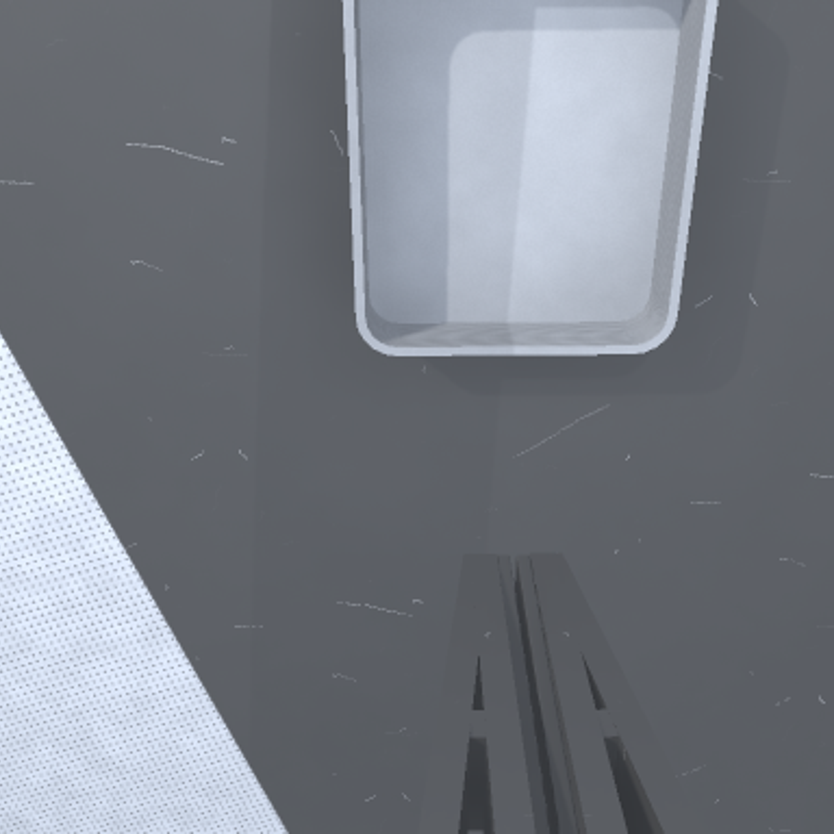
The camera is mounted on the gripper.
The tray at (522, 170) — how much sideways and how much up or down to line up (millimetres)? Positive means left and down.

[-24, -4]

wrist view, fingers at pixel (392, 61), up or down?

up

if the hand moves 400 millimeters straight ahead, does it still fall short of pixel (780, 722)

No

